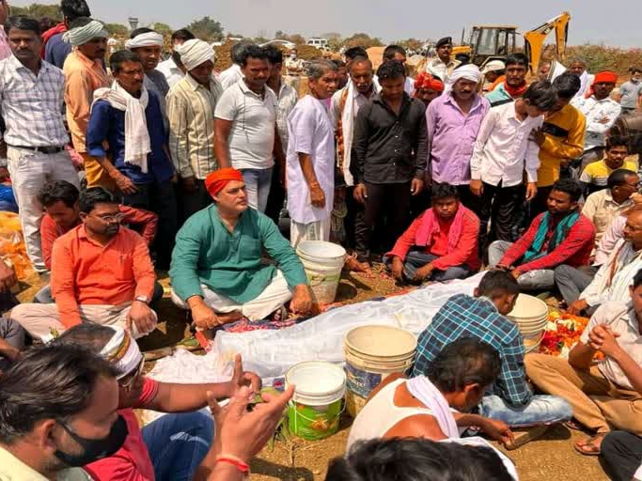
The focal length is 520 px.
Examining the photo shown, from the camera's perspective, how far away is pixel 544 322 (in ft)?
12.2

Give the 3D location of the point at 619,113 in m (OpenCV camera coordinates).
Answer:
(4.19, -1.78, 7.30)

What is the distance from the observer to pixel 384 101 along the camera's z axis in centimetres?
508

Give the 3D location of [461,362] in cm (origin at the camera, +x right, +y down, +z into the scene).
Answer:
(64, 56, 240)

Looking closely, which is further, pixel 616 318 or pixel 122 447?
pixel 616 318

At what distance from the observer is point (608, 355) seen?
2.99 meters

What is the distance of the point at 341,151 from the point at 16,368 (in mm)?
4350

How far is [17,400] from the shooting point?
1409mm

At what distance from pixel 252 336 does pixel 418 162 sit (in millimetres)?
2704

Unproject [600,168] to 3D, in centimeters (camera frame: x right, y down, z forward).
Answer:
(324, -83, 606)

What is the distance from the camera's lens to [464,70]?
5.24 meters

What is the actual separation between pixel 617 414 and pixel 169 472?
2526 millimetres

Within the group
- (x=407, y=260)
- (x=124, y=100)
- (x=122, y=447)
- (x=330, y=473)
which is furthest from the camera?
(x=407, y=260)

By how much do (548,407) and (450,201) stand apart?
7.34ft

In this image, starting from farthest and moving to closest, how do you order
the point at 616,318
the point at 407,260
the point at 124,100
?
the point at 407,260
the point at 124,100
the point at 616,318

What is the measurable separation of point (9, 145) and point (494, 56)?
1755 centimetres

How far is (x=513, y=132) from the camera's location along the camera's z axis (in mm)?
5220

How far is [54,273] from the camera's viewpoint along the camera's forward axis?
371 cm

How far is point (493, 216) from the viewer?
5.84m

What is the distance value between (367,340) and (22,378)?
2.29 m

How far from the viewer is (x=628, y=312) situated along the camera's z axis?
3.15 meters

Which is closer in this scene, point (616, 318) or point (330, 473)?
point (330, 473)

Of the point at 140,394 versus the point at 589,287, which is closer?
the point at 140,394
